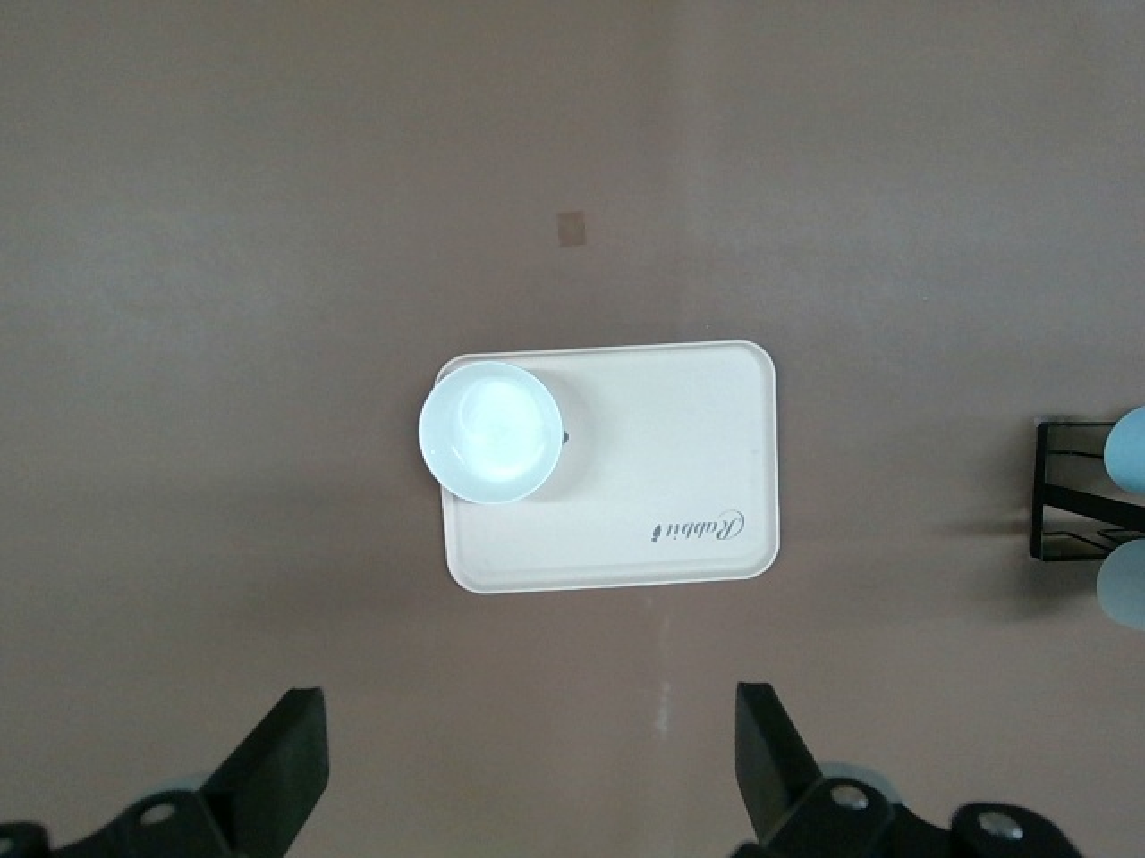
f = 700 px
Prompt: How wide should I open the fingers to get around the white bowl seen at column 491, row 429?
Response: Probably around 12.0 centimetres.

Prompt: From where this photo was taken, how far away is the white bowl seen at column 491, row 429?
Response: Approximately 61.2 centimetres.

